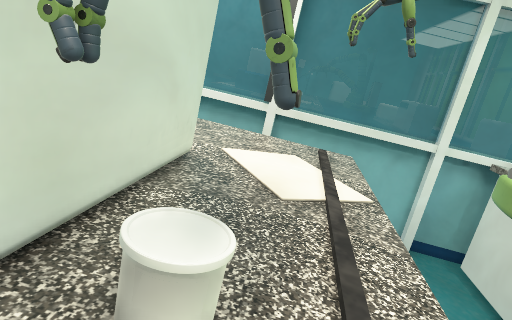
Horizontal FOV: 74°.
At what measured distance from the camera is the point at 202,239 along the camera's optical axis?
0.314m

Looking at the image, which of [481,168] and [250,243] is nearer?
[250,243]

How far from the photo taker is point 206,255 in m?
0.290

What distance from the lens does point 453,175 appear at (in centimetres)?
276.5

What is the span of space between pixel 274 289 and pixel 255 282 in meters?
0.025

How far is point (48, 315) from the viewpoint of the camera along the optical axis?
0.316 meters

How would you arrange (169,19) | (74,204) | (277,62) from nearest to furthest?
(277,62) < (74,204) < (169,19)

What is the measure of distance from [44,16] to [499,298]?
277.8 centimetres

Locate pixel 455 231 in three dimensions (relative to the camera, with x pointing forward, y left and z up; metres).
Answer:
(2.860, -1.663, -0.596)

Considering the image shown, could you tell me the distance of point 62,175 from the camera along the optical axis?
414 millimetres

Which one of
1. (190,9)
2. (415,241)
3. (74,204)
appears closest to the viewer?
(74,204)

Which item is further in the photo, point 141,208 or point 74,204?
point 141,208

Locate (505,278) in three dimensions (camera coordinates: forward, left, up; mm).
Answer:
(2185, -1588, -754)

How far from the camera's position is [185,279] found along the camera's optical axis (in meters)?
0.277

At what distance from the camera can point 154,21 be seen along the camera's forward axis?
1.775ft

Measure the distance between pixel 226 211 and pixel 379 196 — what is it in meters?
2.522

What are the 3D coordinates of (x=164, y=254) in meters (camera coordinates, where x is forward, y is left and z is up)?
(0.278, 0.074, -0.076)

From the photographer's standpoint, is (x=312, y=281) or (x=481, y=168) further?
(x=481, y=168)

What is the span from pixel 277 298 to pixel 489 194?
2.984 meters

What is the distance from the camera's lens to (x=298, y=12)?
8.457ft

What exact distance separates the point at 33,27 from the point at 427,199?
9.581ft

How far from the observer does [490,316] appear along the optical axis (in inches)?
87.43

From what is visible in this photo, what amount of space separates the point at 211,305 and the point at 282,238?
277 mm
